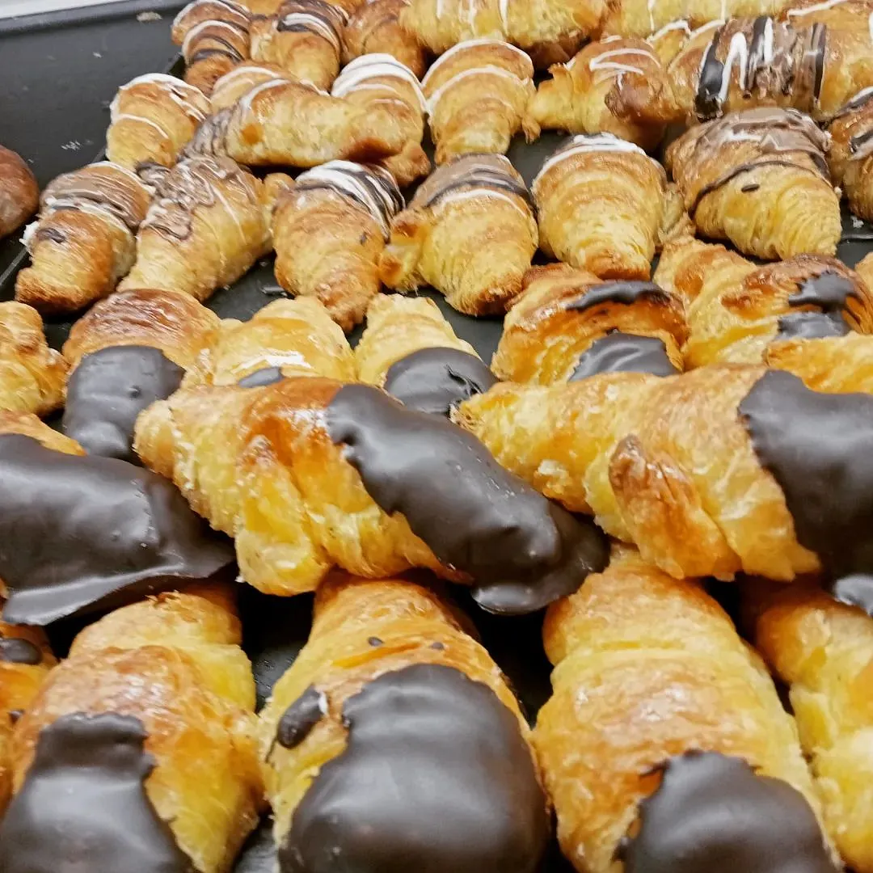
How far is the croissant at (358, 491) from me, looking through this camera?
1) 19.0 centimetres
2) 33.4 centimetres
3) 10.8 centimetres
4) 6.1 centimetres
2
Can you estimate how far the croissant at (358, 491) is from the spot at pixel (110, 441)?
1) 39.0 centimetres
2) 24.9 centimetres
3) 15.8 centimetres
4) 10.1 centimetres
4
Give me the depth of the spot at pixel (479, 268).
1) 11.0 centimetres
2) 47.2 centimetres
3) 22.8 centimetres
2
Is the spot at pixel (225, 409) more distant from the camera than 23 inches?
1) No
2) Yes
1
